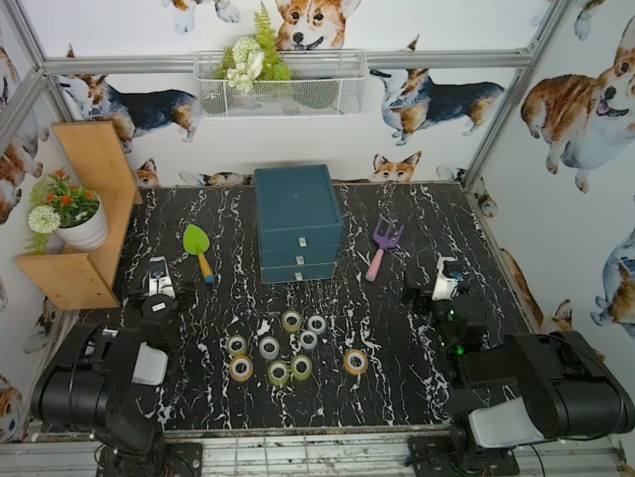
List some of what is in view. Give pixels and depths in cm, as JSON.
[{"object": "wooden shelf", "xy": [106, 164], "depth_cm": 107.3}, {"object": "green trowel yellow handle", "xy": [195, 241], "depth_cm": 110.0}]
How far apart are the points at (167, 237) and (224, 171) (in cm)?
28.0
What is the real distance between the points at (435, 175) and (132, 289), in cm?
99.1
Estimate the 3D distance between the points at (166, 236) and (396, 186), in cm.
73.9
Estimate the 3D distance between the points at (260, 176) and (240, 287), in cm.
29.2
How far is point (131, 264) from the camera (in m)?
1.060
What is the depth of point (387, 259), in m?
1.066
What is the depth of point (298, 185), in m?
0.929
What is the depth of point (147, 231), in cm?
113.6
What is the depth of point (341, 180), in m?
1.285
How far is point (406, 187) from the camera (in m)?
1.245
